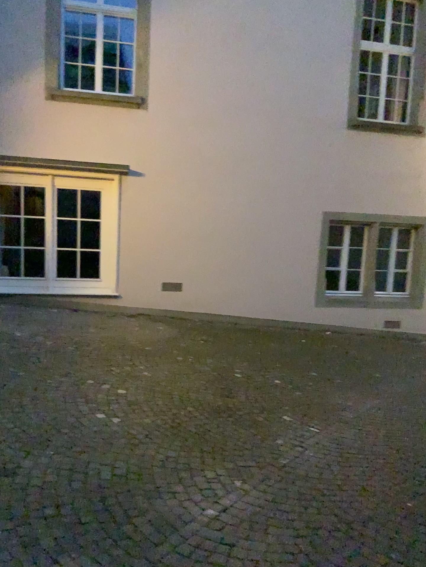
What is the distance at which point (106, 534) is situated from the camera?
7.52 feet

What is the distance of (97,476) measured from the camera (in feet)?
9.03

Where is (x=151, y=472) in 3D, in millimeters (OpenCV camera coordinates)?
(-374, 1190, 2881)

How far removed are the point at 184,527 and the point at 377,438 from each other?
195 centimetres

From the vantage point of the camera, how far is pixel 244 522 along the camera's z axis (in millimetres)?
2488

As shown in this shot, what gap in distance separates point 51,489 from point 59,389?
4.59ft

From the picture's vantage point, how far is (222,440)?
3453 millimetres

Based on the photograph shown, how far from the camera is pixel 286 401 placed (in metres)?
4.47

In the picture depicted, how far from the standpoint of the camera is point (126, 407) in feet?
12.3

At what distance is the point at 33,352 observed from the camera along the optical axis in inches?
184

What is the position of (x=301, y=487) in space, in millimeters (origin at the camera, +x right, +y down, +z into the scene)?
(549, 1289, 2889)

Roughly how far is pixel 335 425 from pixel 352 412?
1.41ft

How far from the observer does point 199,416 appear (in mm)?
3824

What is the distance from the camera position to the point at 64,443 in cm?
307

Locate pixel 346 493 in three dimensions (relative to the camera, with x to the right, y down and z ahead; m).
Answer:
(0.80, 1.30, 2.82)
